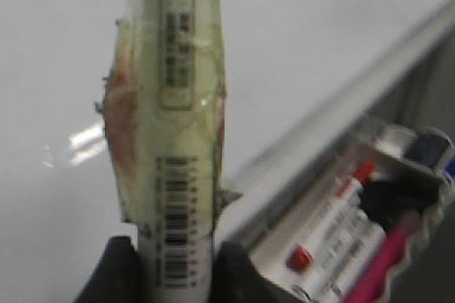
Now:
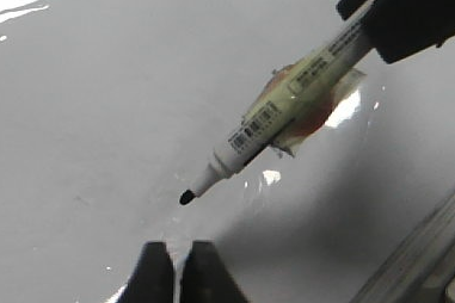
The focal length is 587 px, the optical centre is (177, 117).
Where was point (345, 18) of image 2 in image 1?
moved
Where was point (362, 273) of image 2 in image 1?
hidden
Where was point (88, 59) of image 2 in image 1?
out of view
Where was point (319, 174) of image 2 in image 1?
hidden
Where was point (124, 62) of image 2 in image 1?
out of view
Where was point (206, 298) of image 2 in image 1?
on the gripper
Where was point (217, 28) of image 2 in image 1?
out of view
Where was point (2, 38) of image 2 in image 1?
out of view
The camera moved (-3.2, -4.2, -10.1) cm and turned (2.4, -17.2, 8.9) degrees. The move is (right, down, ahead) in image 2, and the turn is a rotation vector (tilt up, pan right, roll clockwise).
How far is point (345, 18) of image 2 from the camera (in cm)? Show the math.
In image 1: it moved, so can't triangulate
Estimated depth ~ 23.7 cm
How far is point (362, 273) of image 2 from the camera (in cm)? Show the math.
In image 1: hidden, so can't triangulate
Estimated depth ~ 30.9 cm
